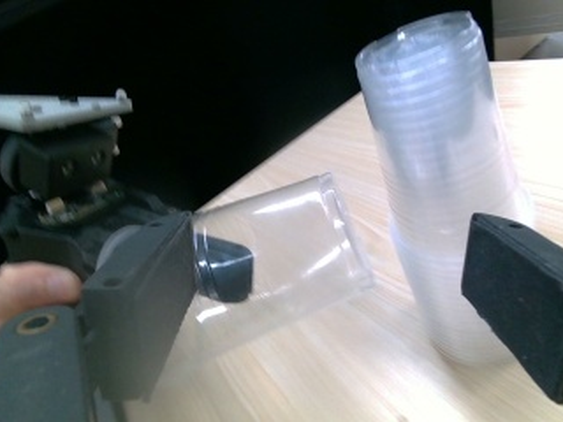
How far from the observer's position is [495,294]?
0.286 feet

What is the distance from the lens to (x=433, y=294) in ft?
0.653

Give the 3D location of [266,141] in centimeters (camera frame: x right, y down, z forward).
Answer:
(-4.3, -20.6, 113.4)

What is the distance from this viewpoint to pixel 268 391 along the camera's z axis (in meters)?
0.274

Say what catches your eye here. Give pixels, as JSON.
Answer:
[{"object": "cup", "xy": [292, 241]}]

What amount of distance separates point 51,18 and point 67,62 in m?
0.111

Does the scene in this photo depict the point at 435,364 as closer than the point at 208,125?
Yes

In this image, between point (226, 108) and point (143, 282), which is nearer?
point (143, 282)

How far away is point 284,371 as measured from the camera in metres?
0.282

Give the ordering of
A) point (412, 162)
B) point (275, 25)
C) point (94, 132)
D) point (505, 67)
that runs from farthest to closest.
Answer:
point (275, 25) > point (505, 67) > point (94, 132) > point (412, 162)

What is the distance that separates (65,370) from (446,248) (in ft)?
0.536

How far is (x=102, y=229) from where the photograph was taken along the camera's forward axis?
213 millimetres

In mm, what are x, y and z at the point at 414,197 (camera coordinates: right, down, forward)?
(61, -6, 173)

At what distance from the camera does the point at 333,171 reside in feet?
1.575

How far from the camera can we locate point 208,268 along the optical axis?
18.4cm

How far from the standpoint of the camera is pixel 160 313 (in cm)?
7.8

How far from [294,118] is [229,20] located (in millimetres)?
313

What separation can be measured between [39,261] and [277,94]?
3.143 ft
